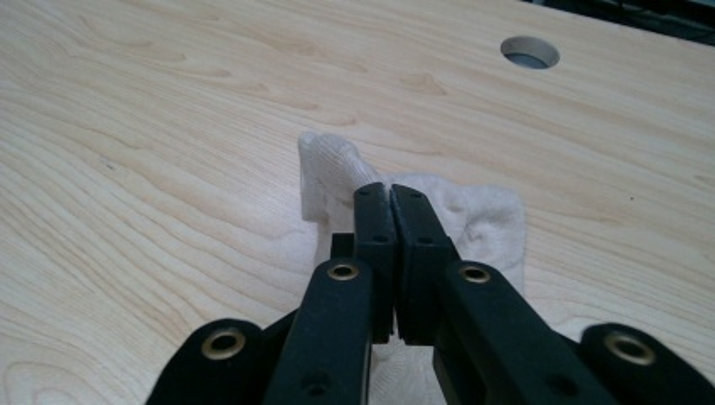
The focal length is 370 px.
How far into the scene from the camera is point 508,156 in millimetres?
248

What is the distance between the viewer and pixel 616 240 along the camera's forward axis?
211 millimetres

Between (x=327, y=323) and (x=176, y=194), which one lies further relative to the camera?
(x=176, y=194)

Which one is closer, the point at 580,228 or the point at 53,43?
the point at 580,228

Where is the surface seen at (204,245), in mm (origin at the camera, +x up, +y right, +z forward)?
(-25, -87, 209)

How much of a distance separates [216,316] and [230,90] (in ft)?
0.595

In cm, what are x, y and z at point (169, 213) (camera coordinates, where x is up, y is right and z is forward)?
(-0.7, -11.4, 22.2)

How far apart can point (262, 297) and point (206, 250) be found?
45 mm

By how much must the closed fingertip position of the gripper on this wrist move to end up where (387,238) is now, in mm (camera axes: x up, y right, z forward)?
(-2, -2, -31)

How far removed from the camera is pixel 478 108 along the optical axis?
0.906 feet

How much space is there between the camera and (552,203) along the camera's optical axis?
0.226 metres

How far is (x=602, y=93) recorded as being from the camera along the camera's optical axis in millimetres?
287

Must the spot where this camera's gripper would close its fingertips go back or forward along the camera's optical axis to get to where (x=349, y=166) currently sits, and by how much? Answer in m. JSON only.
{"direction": "forward", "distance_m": 0.026}

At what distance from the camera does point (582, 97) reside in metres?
0.285

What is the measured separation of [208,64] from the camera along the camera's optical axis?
308 mm

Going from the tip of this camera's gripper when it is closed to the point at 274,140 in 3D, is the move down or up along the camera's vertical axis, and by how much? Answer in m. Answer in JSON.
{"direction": "up", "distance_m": 0.049}

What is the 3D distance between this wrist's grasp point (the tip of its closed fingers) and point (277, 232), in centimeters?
11.6

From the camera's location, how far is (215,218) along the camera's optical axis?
0.720 feet

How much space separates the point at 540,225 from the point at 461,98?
0.118m

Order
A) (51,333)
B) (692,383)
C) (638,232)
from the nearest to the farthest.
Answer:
(692,383) → (51,333) → (638,232)

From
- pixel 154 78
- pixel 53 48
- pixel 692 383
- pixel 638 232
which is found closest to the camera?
pixel 692 383

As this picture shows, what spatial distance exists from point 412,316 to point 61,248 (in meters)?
0.221

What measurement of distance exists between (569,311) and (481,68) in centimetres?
20.5

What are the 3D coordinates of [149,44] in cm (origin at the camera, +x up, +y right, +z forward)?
(14.1, -18.6, 32.5)

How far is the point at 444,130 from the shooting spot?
0.861ft

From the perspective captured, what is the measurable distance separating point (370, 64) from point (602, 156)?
0.616 feet

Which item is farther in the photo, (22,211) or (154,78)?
(154,78)
